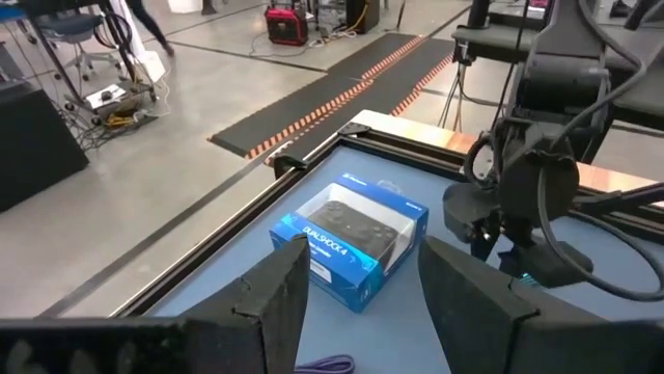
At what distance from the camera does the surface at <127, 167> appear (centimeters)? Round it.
Around 232 centimeters.
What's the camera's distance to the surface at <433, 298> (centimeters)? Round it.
Around 9 centimeters.
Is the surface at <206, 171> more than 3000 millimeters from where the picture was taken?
Nope.
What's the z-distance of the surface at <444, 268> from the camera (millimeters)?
Around 86 millimeters.
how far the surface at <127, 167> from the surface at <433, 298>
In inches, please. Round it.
Around 105 inches.
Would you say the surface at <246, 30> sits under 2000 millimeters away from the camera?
Nope.
